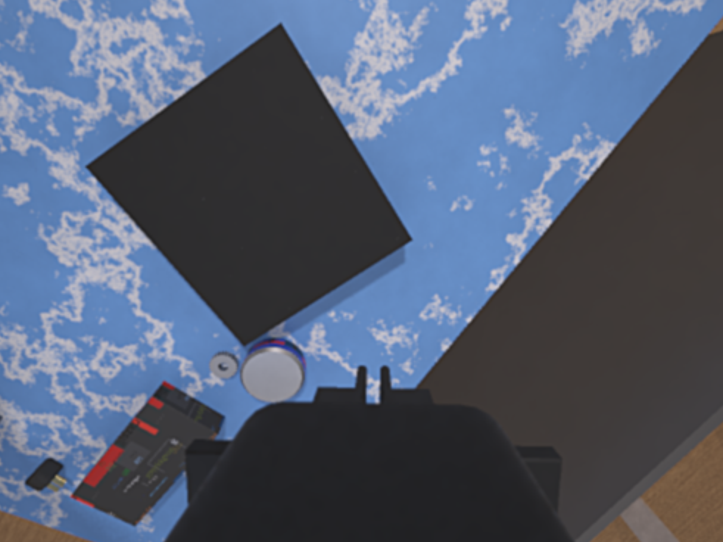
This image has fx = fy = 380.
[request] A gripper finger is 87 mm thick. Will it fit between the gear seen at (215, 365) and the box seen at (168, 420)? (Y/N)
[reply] N
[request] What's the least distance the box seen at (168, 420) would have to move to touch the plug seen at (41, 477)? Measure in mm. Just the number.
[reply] 16
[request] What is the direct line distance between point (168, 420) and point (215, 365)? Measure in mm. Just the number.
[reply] 93
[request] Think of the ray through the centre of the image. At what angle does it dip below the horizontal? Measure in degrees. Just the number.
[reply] 72
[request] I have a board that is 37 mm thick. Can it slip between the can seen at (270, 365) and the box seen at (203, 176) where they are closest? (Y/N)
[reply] N
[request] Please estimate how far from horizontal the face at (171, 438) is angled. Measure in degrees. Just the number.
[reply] 0
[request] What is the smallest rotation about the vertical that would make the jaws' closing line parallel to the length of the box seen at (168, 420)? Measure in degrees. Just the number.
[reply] 49
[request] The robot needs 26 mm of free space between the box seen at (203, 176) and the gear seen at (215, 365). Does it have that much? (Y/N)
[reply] Y
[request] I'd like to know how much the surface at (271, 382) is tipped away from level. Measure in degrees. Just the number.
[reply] 0
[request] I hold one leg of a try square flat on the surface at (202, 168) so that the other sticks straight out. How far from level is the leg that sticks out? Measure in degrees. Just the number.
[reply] 90
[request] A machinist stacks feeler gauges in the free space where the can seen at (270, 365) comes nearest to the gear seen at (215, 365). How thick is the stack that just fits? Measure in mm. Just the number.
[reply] 8
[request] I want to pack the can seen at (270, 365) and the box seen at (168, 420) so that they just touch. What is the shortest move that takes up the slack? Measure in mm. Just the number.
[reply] 73
